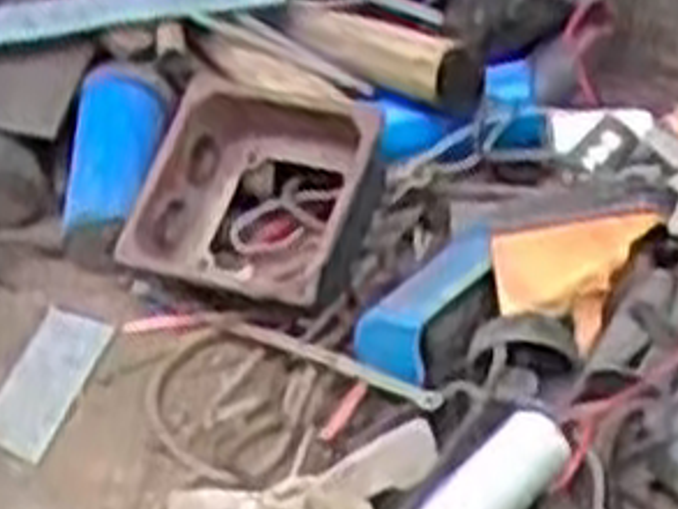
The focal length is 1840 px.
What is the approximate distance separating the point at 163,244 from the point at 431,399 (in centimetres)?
20.8

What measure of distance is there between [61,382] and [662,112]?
0.42m

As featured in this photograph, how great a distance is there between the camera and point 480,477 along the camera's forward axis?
851mm

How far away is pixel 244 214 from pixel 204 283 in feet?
0.30

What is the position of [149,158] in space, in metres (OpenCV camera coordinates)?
(-0.113, -0.057, 1.103)

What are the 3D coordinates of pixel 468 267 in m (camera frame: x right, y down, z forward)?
(0.069, 0.007, 0.981)

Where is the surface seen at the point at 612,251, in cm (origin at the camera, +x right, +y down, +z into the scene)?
(14.3, -0.2, 95.6)

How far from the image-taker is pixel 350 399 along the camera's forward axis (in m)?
0.96

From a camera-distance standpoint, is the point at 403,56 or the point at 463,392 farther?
the point at 403,56

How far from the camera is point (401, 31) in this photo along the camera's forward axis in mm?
1146

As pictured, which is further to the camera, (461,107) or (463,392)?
(461,107)

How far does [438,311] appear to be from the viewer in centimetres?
95.6

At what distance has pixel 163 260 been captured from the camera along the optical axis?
3.404ft

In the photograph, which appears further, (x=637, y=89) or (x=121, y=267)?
(x=637, y=89)

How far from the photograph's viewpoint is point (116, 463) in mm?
954

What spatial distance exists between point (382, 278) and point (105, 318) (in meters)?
0.16

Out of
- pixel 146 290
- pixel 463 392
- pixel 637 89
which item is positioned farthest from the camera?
pixel 637 89

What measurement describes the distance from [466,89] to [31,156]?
262 millimetres

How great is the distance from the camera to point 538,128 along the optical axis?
1073mm

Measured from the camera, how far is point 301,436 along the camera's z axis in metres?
0.95

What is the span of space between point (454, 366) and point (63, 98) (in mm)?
328

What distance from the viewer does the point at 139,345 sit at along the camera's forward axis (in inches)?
40.30

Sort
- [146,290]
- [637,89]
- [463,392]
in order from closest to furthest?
1. [463,392]
2. [146,290]
3. [637,89]
